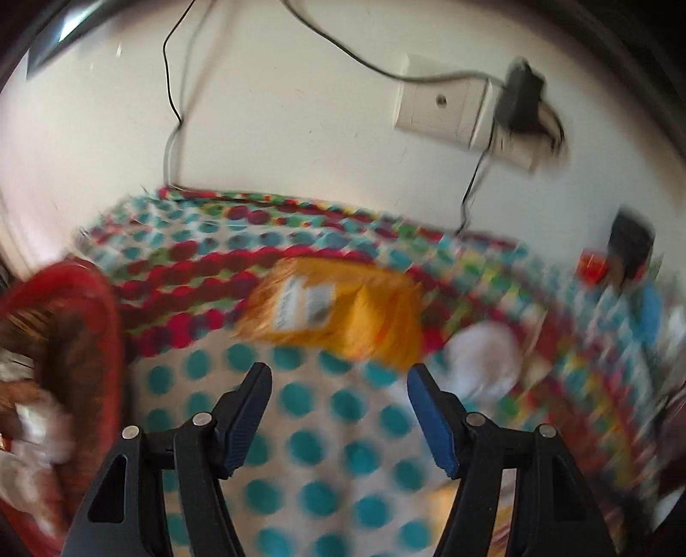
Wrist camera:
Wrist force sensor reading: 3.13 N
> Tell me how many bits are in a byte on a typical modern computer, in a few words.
Eight bits
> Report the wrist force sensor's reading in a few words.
3.13 N
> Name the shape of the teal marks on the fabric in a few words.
Round dots
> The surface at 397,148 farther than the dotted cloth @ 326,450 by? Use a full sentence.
The depth of the surface at 397,148 exceeds that of the dotted cloth @ 326,450 by 104 millimeters.
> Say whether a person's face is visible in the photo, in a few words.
No, it isn't.
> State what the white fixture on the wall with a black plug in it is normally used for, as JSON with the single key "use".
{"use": "supplying electrical power to devices"}
